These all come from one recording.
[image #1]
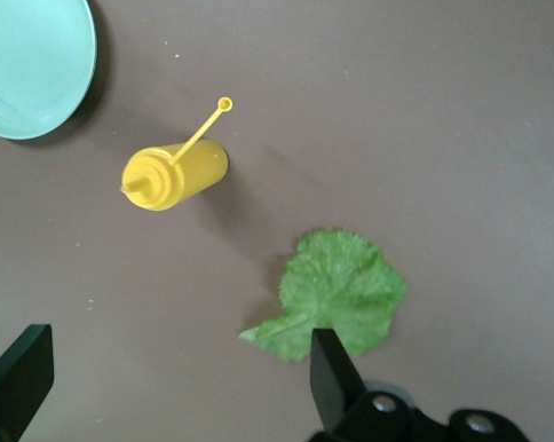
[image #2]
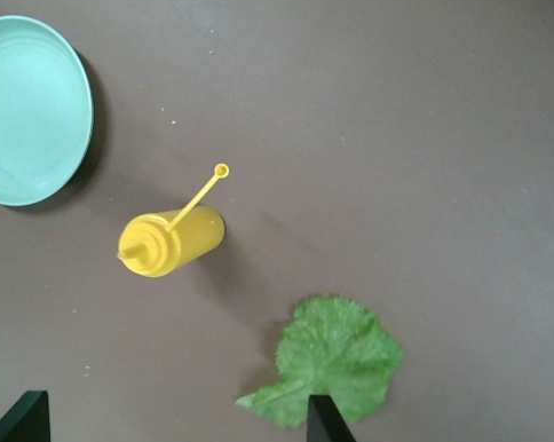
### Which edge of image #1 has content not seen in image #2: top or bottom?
bottom

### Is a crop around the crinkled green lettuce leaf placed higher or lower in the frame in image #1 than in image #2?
higher

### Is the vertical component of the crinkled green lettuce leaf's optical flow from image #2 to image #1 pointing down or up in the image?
up

